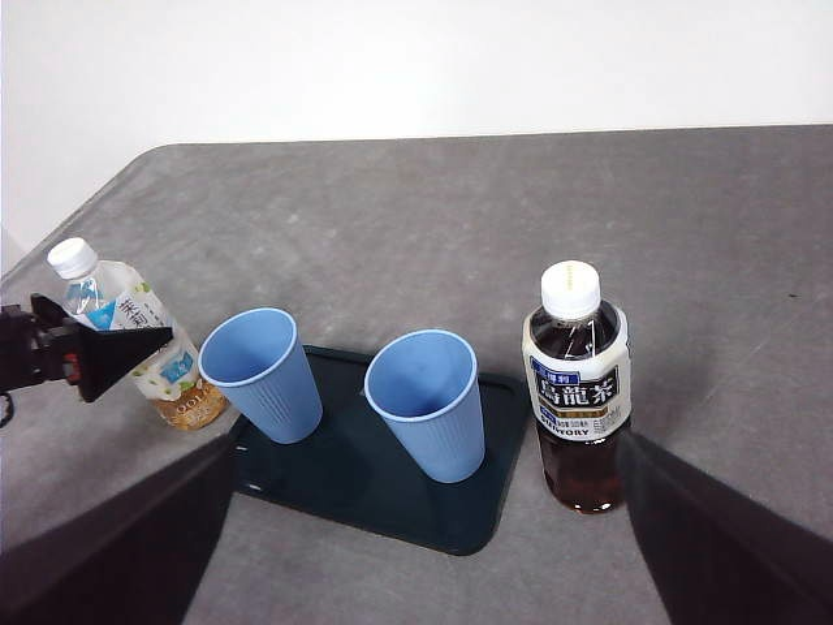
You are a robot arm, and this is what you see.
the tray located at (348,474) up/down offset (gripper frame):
24cm down
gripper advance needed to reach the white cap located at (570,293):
19cm
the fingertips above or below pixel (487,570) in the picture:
above
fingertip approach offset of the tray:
31cm
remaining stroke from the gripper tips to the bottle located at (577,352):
19cm
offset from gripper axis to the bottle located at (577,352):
8cm to the right, then 6cm down
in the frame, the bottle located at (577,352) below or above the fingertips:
above
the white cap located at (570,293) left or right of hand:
right
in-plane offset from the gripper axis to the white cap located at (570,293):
8cm to the right, then 3cm down
